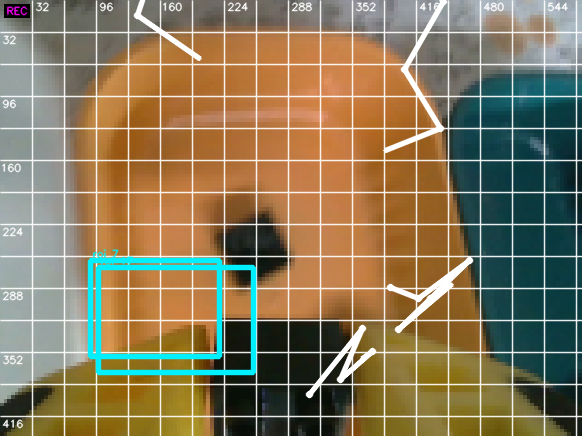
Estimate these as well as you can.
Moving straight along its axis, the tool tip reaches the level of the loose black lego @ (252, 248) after 0.096 metres.
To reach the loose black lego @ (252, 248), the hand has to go left.
